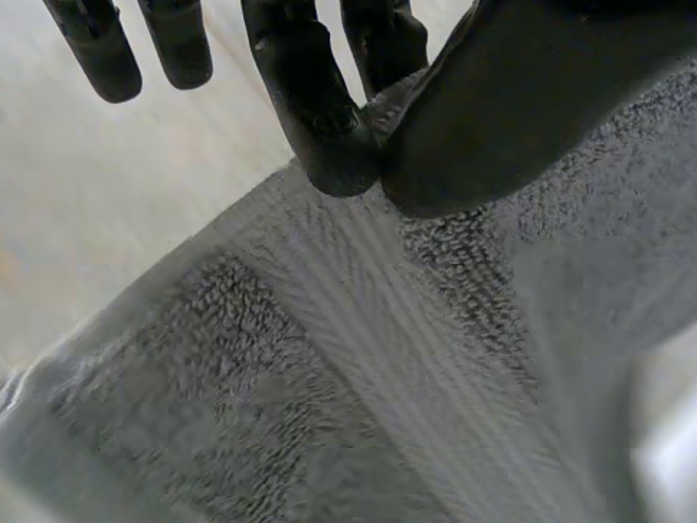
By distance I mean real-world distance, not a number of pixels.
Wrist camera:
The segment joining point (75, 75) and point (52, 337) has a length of 30.5 centimetres.
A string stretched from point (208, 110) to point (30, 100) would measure 19.7 centimetres.
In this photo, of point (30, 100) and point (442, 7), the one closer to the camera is point (30, 100).
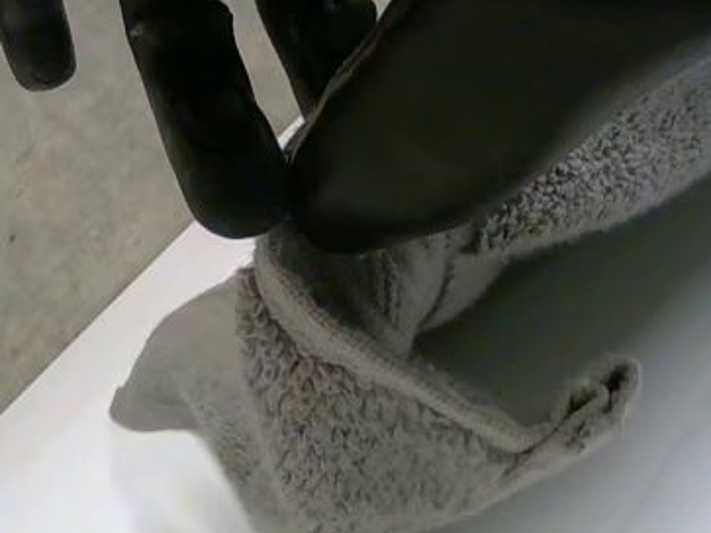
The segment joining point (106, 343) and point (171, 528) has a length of 28.3 centimetres.
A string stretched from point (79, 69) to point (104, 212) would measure 12.4 centimetres.
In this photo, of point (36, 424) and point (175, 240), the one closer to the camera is point (36, 424).
